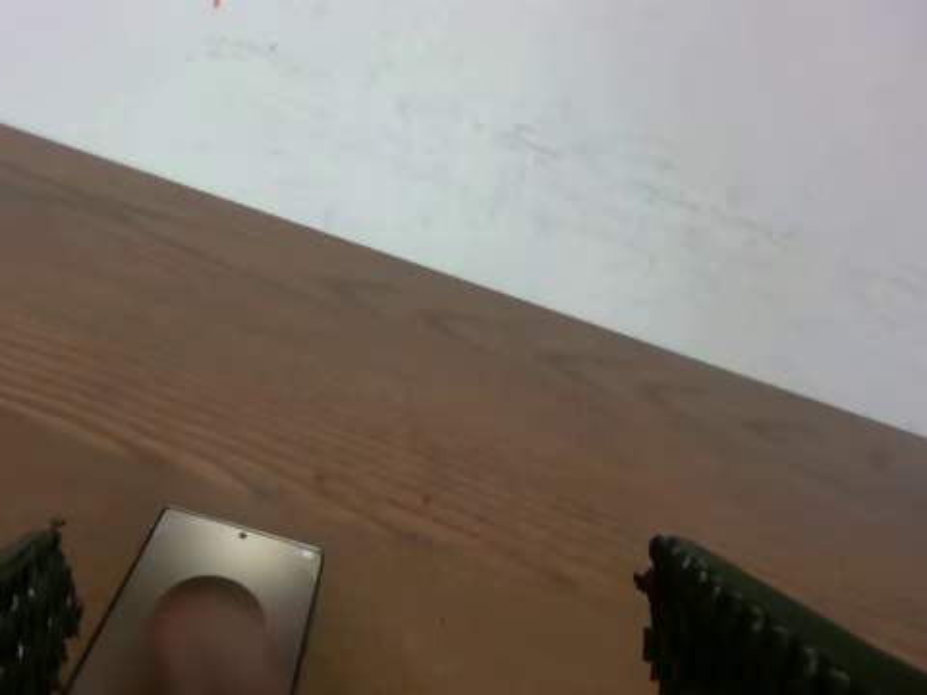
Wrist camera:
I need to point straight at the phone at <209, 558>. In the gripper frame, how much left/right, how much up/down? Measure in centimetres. 7.0 cm left, 12.5 cm down.
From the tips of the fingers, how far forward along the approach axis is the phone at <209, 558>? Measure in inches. 5.1 in.
